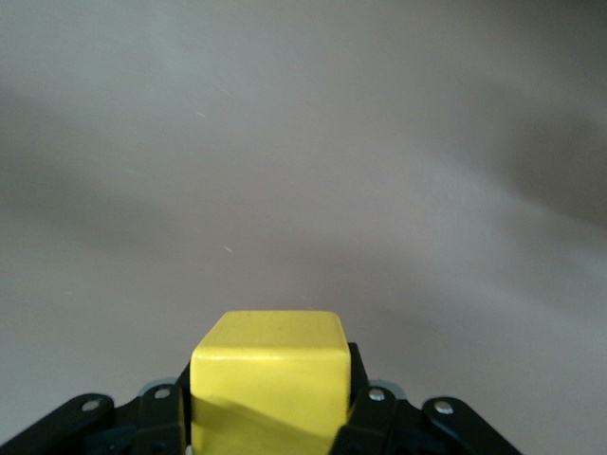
What's the depth of the spot at pixel x=400, y=140 in this frame?
=> 38.7 cm
Of the spot at pixel x=282, y=59 and the yellow block at pixel x=268, y=378, which has the smaller depth?
=> the yellow block at pixel x=268, y=378
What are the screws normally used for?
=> Screws are normally used to fasten parts together.
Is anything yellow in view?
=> Yes, there is a yellow block-like object at the bottom.
In terms of distance from the camera, does the spot at pixel x=263, y=193 exceed the spot at pixel x=268, y=319? True or false?
=> true
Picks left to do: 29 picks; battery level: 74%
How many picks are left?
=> There are 29 picks left to do.
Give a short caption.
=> Yellow block between black gripper fingers
